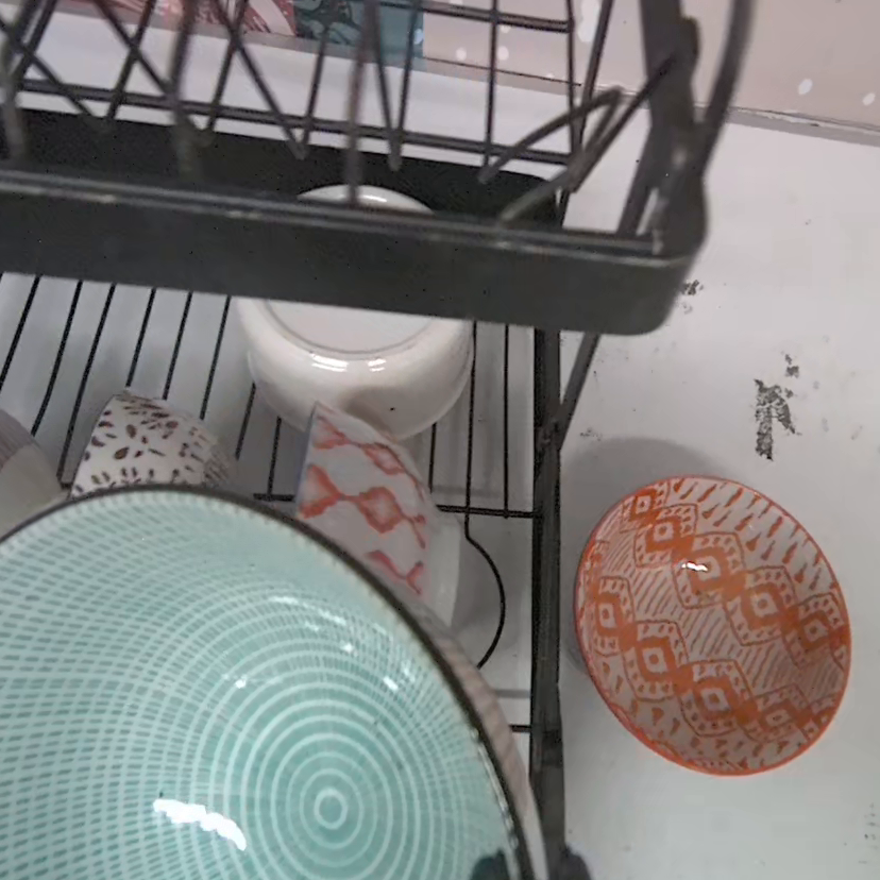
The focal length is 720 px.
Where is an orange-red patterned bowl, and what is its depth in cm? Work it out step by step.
Location: (714, 631)
Endpoints: (599, 690), (826, 560)
Apparent size = sqrt((826 - 599)**2 + (690 - 560)**2) = 262 px
Real size ~ 11.1 cm
Distance from the camera = focal length * real size / apparent size = 720 * 11.1 / 262 = 30.5 cm
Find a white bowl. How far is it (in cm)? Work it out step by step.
Location: (381, 366)
Endpoints: (249, 361), (467, 381)
Apparent size = sqrt((467 - 249)**2 + (381 - 361)**2) = 219 px
Real size ~ 9.3 cm
Distance from the camera = focal length * real size / apparent size = 720 * 9.3 / 219 = 30.6 cm
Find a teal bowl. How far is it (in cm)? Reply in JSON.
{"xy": [189, 795], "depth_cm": 13.6}
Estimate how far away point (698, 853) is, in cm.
30.9
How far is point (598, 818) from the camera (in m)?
0.309
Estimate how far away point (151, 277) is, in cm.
10.5
